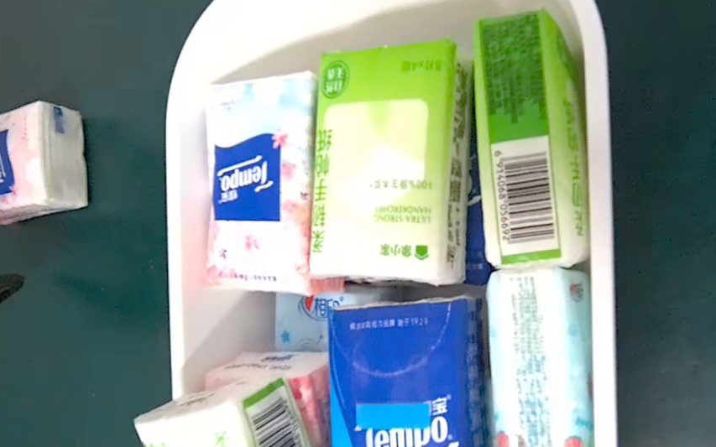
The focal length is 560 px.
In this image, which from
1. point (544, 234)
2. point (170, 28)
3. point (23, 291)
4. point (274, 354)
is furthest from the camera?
point (23, 291)

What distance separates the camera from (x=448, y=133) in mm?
189

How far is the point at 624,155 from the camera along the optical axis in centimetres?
21.3

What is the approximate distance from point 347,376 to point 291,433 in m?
0.026

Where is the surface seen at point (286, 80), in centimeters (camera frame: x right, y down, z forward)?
(-2.5, -4.8, 22.1)

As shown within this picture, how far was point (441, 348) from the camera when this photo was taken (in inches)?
7.11

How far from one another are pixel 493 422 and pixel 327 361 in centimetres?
6.7

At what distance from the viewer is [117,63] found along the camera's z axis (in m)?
0.356

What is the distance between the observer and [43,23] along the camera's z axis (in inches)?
15.40

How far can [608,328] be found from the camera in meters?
0.150

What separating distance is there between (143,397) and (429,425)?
207 mm

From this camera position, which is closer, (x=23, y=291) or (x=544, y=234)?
(x=544, y=234)

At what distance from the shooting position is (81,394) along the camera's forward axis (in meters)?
0.350

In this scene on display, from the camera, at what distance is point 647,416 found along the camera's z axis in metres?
0.199

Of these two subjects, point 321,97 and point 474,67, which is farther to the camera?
point 321,97

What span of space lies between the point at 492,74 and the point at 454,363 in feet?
0.291

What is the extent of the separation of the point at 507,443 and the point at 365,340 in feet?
0.188

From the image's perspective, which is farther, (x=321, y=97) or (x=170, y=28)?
(x=170, y=28)

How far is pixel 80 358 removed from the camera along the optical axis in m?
0.352

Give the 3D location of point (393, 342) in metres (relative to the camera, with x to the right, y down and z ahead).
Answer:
(0.013, 0.038, 0.189)

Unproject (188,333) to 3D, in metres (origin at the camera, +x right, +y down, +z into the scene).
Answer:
(-0.066, 0.042, 0.229)

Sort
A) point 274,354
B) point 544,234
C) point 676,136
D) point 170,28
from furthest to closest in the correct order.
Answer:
point 170,28, point 274,354, point 676,136, point 544,234

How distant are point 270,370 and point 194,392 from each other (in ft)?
0.119
